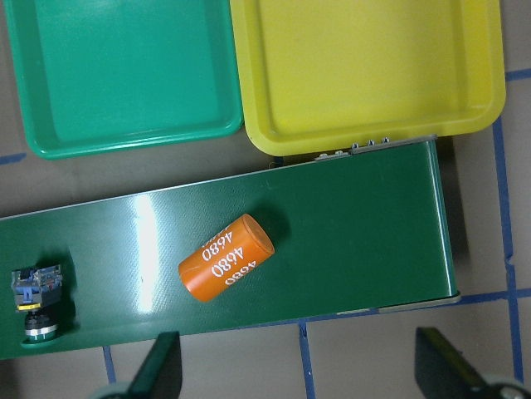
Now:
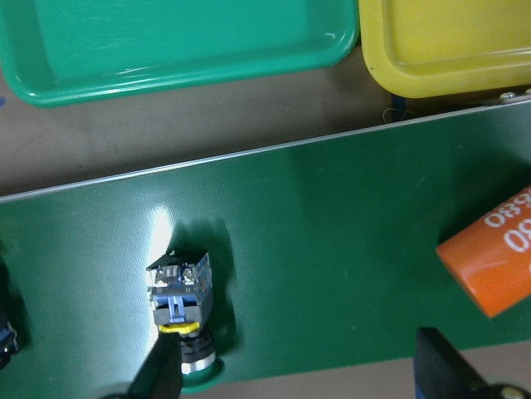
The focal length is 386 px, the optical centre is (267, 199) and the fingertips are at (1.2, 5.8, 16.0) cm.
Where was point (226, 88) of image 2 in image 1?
[168, 148]
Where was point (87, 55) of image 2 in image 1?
[80, 127]
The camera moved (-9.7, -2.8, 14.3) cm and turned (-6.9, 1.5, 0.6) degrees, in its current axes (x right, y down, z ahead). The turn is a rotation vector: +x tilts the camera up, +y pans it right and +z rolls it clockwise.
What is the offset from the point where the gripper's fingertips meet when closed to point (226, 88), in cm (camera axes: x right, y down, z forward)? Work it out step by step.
Match in image 1: (168, 148)
Lens distortion: small
Corrected for the turn = (168, 148) rotated by (6.9, -1.5, -0.6) degrees = (154, 100)
Parallax in x = 154 - 226 = -72 px
Pixels from centre = 154 - 267 = -113 px
Depth = (focal length * move right - pixels from centre * move ahead) / parallax = (386 * (-9.7) - (-113) * 14.3) / (-72) = (-3744.2 - (-1615.9)) / (-72) = -2128.3 / (-72) = 29.6 cm
Right of the camera = (x - centre x) * depth / focal length = (226 - 267) * 29.6 / 386 = -3.1 cm
Down from the camera = (y - centre y) * depth / focal length = (88 - 199) * 29.6 / 386 = -8.5 cm
From the fingertips = (right, down, depth) - fingertips = (-3.1, -8.5, 29.6) - (1.2, 5.8, 16.0) = (-4.3, -14.3, 13.6) cm
If I closed now, would that point be between the fingertips? no
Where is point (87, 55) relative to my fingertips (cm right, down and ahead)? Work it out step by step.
Match in image 1: (80, 127)
Lens distortion: small
Corrected for the turn = (80, 127) rotated by (6.9, -1.5, -0.6) degrees = (60, 78)
Parallax in x = 60 - 87 = -27 px
Pixels from centre = 60 - 267 = -207 px
Depth = (focal length * move right - pixels from centre * move ahead) / parallax = (386 * (-9.7) - (-207) * 14.3) / (-27) = (-3744.2 - (-2960.1)) / (-27) = -784.1 / (-27) = 29.0 cm
Right of the camera = (x - centre x) * depth / focal length = (87 - 267) * 29.0 / 386 = -13.5 cm
Down from the camera = (y - centre y) * depth / focal length = (55 - 199) * 29.0 / 386 = -10.8 cm
From the fingertips = (right, down, depth) - fingertips = (-13.5, -10.8, 29.0) - (1.2, 5.8, 16.0) = (-14.7, -16.6, 13.0) cm
If I closed now, would that point be between the fingertips? no
